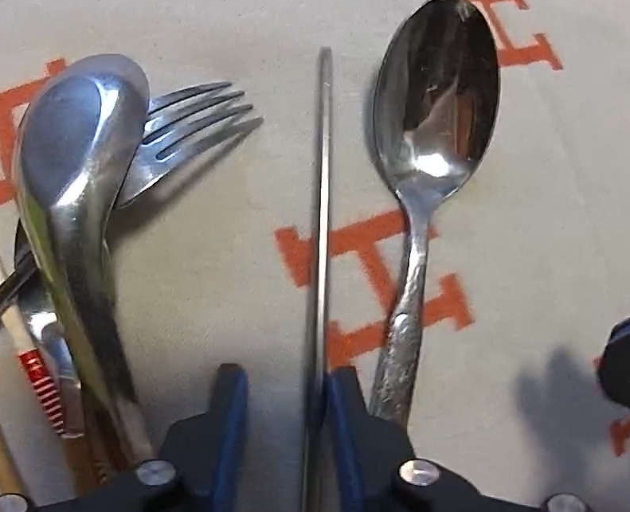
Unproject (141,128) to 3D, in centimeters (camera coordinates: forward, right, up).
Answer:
(11.3, -4.3, 3.2)

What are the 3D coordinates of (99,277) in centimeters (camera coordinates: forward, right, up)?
(10.5, -5.0, -0.5)

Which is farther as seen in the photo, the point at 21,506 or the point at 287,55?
the point at 287,55

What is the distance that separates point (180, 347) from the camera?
12.5 cm

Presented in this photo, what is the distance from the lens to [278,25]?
0.142 meters

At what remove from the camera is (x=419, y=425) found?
0.447 ft

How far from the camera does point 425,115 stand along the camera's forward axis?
0.131 meters

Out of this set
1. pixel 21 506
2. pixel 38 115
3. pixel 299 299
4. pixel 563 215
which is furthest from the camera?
pixel 563 215

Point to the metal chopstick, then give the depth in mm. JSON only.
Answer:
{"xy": [319, 255], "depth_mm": 135}

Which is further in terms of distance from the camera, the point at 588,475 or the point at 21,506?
the point at 588,475

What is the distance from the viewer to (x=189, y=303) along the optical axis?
0.127 meters

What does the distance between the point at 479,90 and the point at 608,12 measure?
0.410 feet

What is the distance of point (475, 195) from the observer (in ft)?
0.490

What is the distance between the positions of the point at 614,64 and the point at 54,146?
0.218 m

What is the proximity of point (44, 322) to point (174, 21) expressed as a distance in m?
0.097

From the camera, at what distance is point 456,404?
5.49 inches

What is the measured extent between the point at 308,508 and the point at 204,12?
0.498 ft

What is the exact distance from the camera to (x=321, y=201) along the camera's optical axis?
137 millimetres
